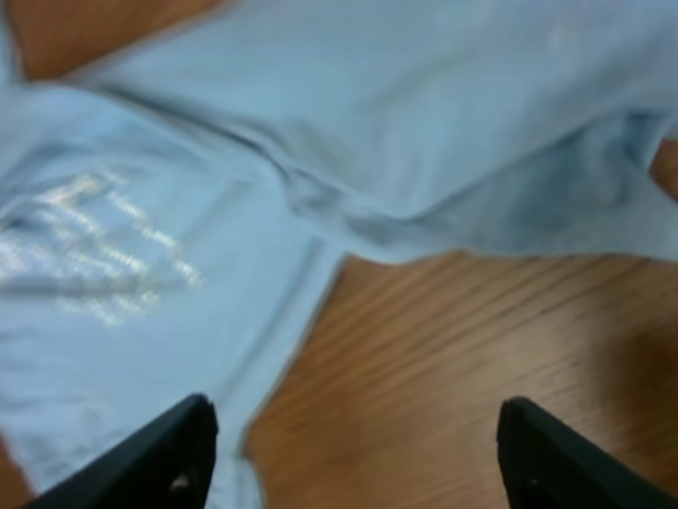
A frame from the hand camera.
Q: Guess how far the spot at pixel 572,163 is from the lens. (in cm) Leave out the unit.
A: 20
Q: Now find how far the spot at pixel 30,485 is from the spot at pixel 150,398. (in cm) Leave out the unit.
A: 19
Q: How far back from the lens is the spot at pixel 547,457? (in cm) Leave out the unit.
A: 7
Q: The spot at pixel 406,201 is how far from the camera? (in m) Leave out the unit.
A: 0.24
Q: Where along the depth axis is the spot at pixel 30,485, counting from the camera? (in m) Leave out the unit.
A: 0.42
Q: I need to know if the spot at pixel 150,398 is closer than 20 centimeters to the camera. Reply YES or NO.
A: NO
